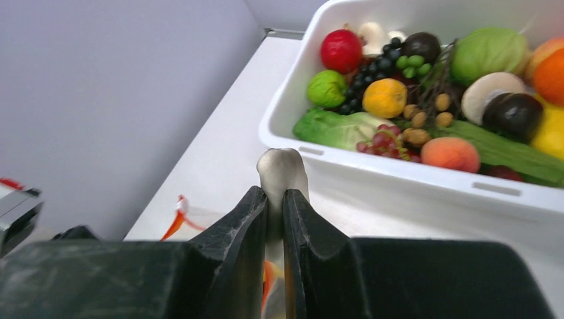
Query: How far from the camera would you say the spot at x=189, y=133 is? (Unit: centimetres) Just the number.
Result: 78.3
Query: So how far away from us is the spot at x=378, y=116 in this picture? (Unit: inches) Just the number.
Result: 17.3
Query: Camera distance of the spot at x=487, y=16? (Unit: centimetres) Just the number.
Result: 42.6
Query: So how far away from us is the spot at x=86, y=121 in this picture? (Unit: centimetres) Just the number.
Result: 59.4
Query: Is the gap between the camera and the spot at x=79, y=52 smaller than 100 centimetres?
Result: yes
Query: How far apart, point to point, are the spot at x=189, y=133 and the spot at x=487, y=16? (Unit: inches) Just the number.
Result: 26.7
